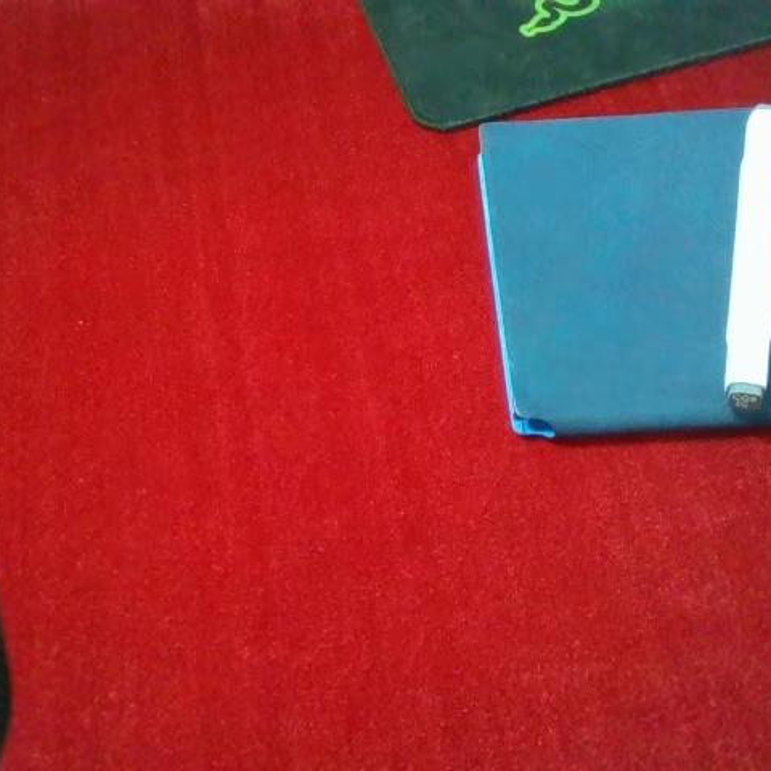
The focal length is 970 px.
With respect to the fingers, the white pen is located on the right.
Projected onto the approach axis, the distance from the fingertips to the slate-blue notebook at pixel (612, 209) comes to 31 centimeters.
Along the tool axis, the white pen sits beyond the tool tip by 30 centimeters.
